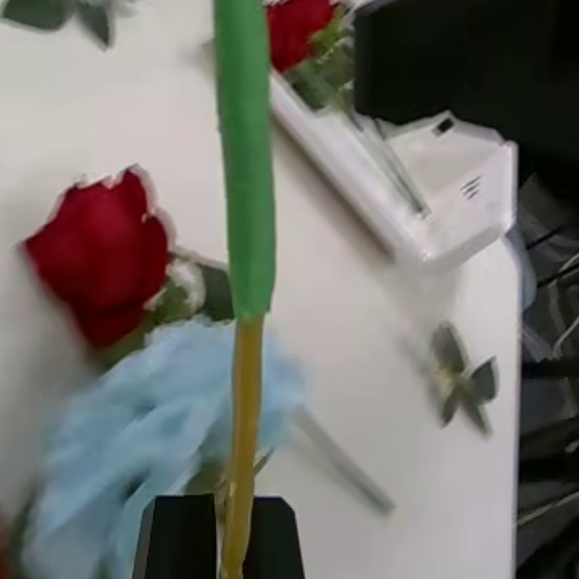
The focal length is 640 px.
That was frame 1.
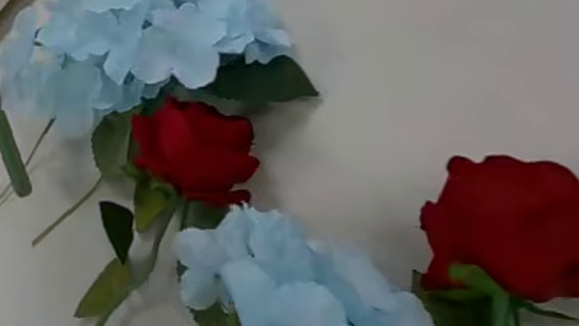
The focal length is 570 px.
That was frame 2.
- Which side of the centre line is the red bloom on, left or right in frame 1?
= left
